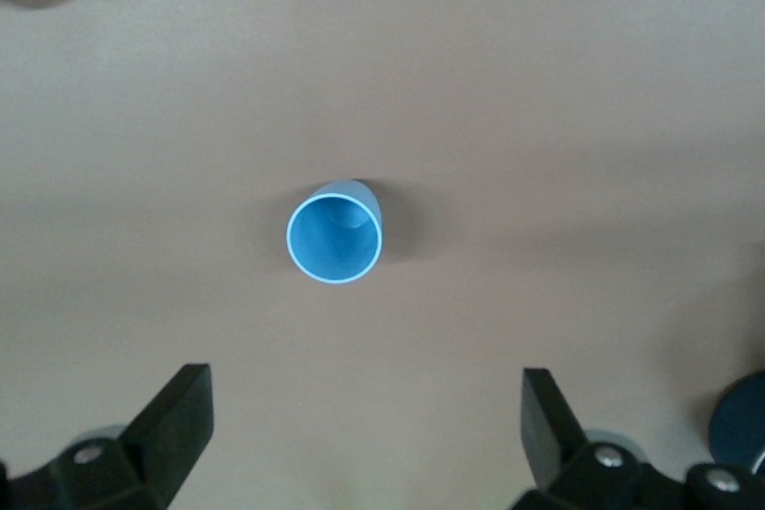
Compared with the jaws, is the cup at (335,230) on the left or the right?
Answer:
left
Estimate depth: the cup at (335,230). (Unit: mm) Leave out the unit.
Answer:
517
